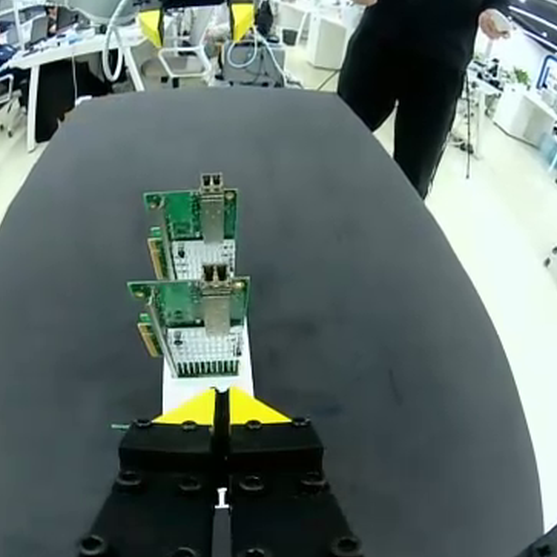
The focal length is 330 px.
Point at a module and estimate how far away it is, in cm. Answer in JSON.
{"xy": [192, 322], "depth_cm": 20.1}
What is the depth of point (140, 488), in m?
0.064
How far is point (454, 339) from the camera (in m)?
0.298
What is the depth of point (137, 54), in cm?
198.8
